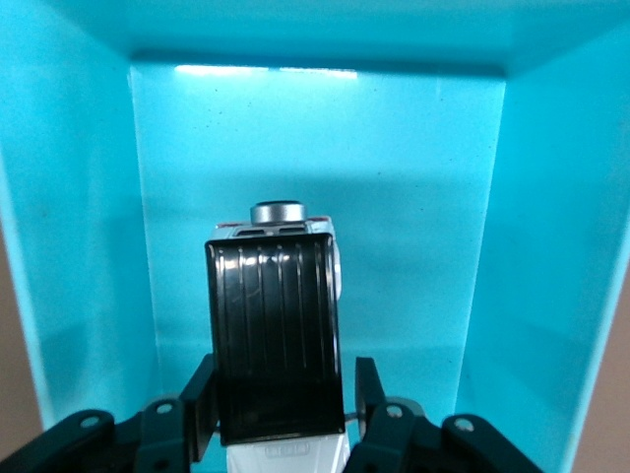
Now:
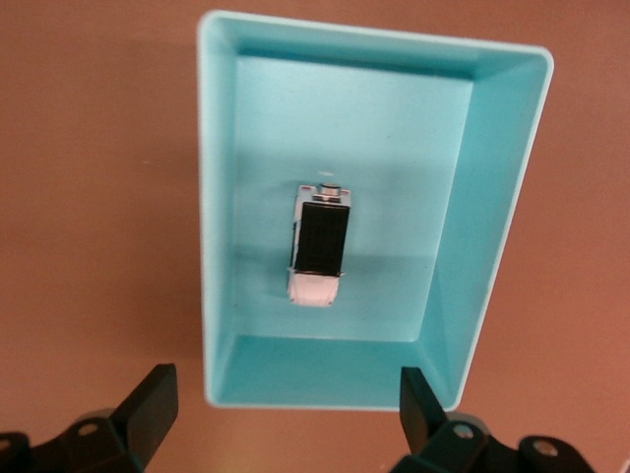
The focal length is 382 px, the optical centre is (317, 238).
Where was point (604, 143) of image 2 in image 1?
out of view
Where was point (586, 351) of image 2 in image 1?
out of view
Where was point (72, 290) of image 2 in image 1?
out of view
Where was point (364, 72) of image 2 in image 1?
[331, 75]
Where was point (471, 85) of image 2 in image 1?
[503, 84]
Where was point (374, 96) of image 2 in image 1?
[350, 110]
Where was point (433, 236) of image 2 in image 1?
[456, 313]
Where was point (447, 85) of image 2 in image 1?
[462, 86]
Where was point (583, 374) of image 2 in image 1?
out of view
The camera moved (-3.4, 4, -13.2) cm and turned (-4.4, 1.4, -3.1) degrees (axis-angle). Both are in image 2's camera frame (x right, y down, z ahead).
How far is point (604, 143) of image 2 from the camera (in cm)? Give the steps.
Same point in image 1: out of view, so can't triangulate
Estimated depth ~ 38.6 cm
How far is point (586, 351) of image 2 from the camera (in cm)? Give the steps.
Same point in image 1: out of view, so can't triangulate
Estimated depth ~ 47.8 cm
